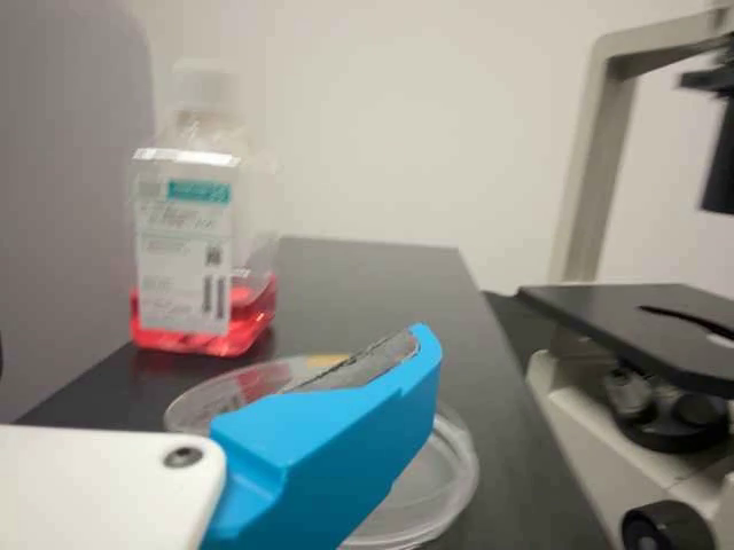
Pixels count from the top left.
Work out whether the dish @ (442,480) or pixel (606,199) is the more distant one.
Pixel (606,199)
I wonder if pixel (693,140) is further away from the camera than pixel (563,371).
Yes
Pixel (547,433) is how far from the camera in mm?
242 mm
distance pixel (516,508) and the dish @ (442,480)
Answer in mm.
29 mm
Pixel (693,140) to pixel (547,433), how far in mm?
965 mm
